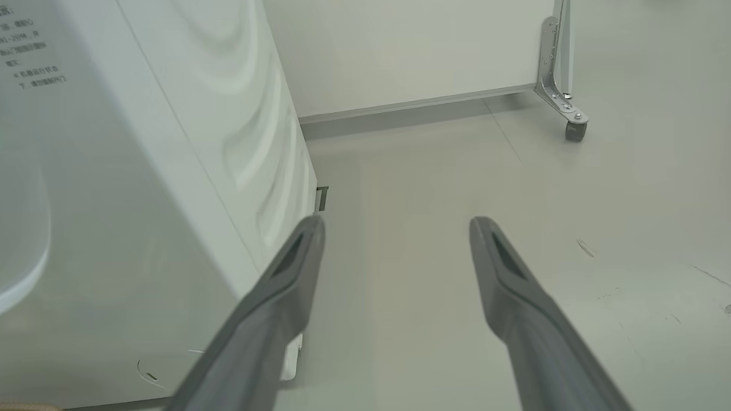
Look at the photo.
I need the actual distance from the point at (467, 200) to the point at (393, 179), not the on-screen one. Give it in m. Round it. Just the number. 0.18
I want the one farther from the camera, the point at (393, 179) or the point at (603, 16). point at (603, 16)
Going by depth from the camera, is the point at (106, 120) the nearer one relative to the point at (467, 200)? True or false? True.
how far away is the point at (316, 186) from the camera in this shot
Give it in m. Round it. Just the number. 0.84
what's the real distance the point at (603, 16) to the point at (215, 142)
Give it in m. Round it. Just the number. 1.76
